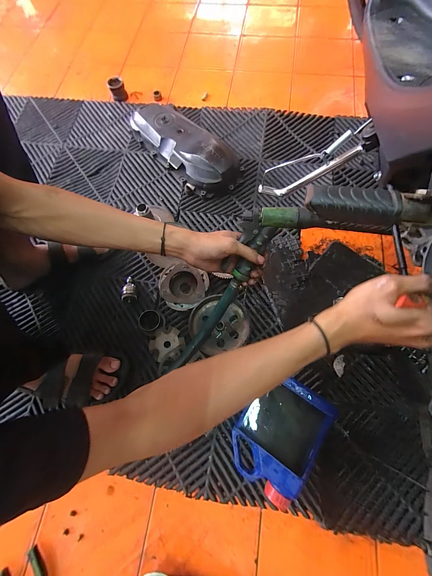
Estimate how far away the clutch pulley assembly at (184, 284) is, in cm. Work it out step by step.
Opposite edges: (158, 285), (209, 285)
Actual size: about 12.1 cm
Size in pixels = 209 - 158 = 51 px
Focal length: about 240 px
Depth = focal length * actual size / size in pixels = 240 * 12.1 / 51 = 56.9 cm
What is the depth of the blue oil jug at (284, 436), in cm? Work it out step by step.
Opposite edges: (311, 390), (251, 482)
Actual size: about 20.4 cm
Size in pixels = sqrt((311 - 251)^2 + (482 - 390)^2) = 110 px
Depth = focal length * actual size / size in pixels = 240 * 20.4 / 110 = 44.5 cm
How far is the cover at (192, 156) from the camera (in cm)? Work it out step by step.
Opposite edges: (133, 111), (234, 188)
Actual size: about 36.2 cm
Size in pixels = sqrt((234 - 133)^2 + (188 - 111)^2) = 127 px
Depth = focal length * actual size / size in pixels = 240 * 36.2 / 127 = 68.4 cm
